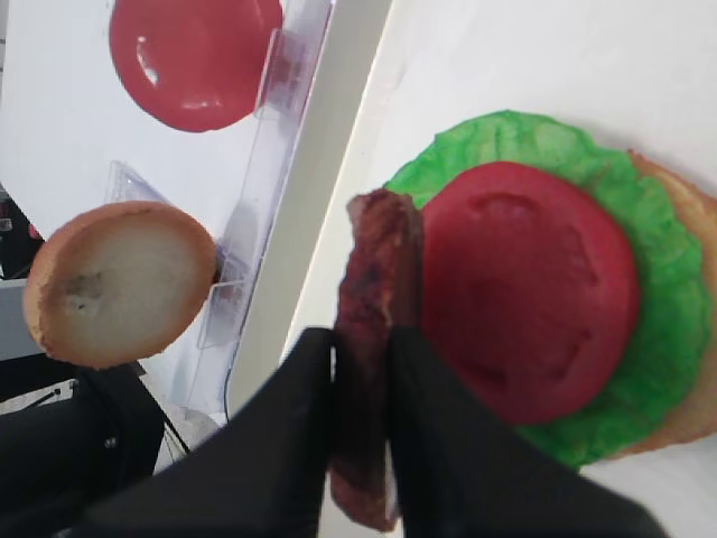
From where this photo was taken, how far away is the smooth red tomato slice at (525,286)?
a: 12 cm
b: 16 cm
b
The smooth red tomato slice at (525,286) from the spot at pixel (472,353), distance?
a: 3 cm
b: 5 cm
a
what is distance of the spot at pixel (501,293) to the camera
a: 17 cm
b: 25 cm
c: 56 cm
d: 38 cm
a
